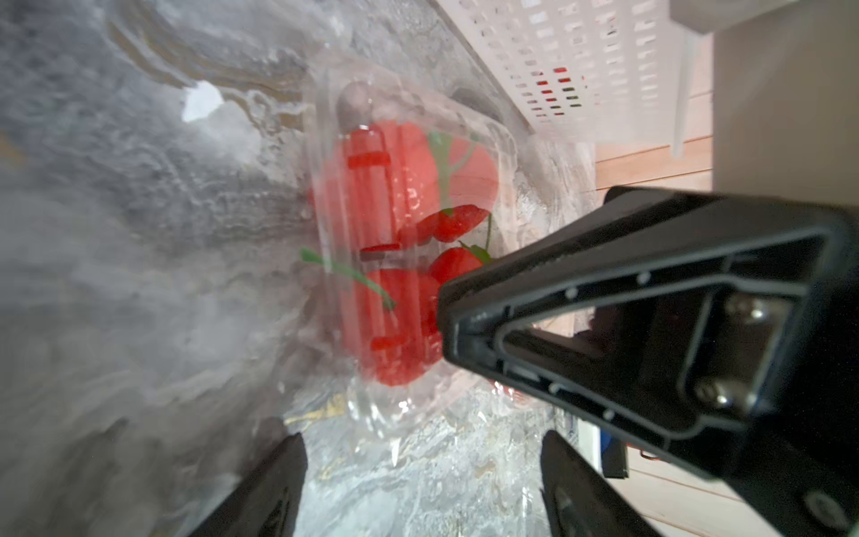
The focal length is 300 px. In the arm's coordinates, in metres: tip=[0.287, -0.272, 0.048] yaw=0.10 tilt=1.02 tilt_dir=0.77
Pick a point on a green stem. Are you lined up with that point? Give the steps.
Green stem: at (308, 256)
Going straight down, the gripper lands at: (355, 420)
Gap right in the image ≈ -0.021 m
Gap up in the image ≈ 0.057 m
Image right, in the arm's axes = (cos(yaw), sin(yaw)) = (cos(0.10), sin(0.10)) = (0.995, 0.100)
Image up, in the arm's axes = (-sin(yaw), cos(yaw)) = (-0.100, 0.995)
Move = gap right × image right + gap up × image up = -0.021 × (0.995, 0.100) + 0.057 × (-0.100, 0.995) = (-0.027, 0.055) m
Goal = tip + move = (0.287, -0.272) + (-0.027, 0.055) = (0.260, -0.217) m
Distance to move = √((-0.027)² + 0.055²) = 0.061 m
Lined up (within 0.02 m)? 0.061 ≥ 0.02, so no
